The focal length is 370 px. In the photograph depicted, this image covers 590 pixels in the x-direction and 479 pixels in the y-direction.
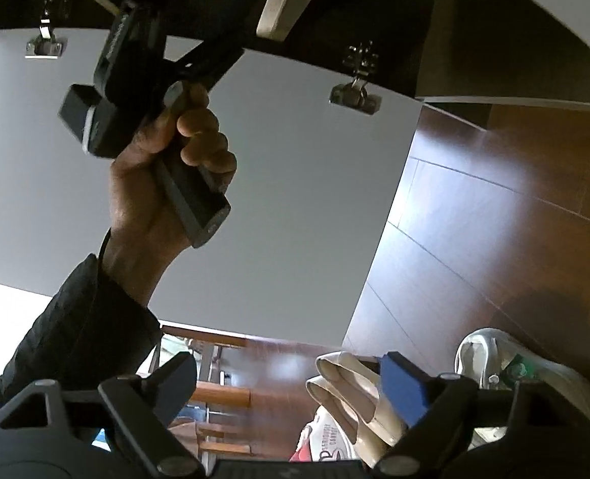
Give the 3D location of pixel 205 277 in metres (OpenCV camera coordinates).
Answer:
(-0.127, 0.053, 0.518)

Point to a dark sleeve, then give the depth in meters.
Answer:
[71,336], 0.254 meters

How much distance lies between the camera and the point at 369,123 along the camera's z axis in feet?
1.581

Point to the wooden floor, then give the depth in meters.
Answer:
[526,245], 0.421 meters

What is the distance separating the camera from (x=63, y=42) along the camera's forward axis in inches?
14.47

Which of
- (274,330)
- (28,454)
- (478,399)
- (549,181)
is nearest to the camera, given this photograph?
(28,454)

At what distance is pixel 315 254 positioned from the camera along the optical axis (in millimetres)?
535

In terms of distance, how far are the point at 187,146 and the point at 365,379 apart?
0.535m

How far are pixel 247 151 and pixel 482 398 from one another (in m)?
0.438

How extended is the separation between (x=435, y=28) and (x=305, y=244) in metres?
0.363

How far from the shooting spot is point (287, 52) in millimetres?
434

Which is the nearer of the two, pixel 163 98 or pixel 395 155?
pixel 163 98

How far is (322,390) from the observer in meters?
0.681

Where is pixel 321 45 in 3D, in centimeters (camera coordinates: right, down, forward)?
(3.4, -25.2, 43.6)

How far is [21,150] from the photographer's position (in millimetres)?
405

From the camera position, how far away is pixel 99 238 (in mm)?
471

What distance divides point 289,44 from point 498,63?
252mm

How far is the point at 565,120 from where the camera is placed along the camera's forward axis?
1.237ft

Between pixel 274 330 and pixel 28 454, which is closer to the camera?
pixel 28 454
